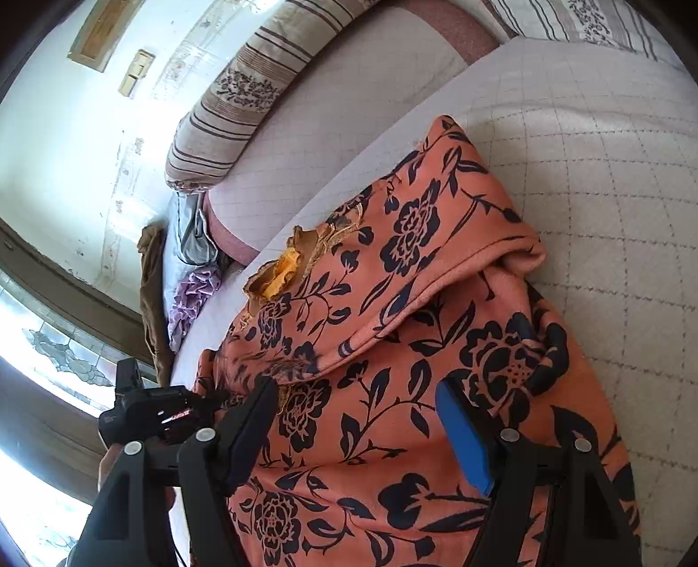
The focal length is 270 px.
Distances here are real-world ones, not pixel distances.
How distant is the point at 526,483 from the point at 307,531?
16.3 centimetres

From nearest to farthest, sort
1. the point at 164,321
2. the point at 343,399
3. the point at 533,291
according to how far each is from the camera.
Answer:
1. the point at 533,291
2. the point at 343,399
3. the point at 164,321

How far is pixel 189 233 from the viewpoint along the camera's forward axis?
666mm

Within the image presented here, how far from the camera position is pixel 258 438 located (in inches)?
3.29

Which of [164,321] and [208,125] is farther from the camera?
[164,321]

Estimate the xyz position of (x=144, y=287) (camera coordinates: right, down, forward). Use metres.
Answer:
(-0.720, 0.000, 0.764)

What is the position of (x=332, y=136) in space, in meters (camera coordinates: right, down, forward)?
(-0.034, -0.301, 0.500)

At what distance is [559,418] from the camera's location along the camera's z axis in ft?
0.244

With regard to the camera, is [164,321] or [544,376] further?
[164,321]

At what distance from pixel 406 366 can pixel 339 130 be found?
49.2 cm

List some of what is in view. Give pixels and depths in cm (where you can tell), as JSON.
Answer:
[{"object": "garment", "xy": [392, 349], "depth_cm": 17.1}, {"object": "window", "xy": [60, 358]}, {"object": "pink-edged cushion", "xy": [348, 127], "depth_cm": 48.3}, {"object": "striped bolster", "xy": [242, 96], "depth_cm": 38.4}]

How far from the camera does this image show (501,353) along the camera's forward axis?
117 millimetres

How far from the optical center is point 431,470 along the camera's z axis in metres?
0.103

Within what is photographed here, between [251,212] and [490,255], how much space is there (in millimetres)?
623

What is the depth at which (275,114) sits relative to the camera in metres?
0.467

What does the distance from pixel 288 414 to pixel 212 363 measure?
0.777ft

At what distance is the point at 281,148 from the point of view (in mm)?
521

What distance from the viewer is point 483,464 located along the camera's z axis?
0.060m
